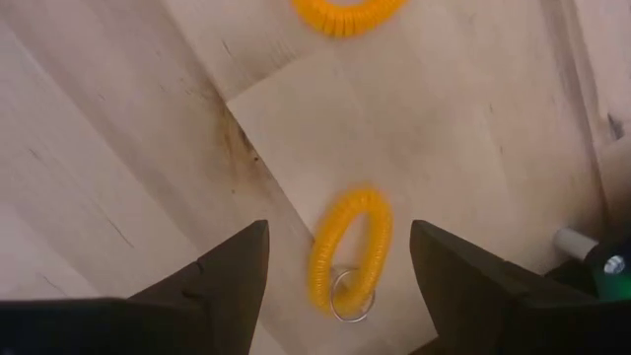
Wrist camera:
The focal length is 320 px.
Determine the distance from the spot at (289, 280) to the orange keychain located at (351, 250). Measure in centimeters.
Looks like 3.3 cm.

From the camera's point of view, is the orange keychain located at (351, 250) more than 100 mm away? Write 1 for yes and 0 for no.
1

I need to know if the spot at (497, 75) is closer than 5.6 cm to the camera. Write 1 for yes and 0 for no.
0

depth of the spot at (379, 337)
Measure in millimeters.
About 173 mm.

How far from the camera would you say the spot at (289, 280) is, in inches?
6.1 in, roughly.

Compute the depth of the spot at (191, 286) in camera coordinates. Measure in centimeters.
Maybe 6.2 cm.

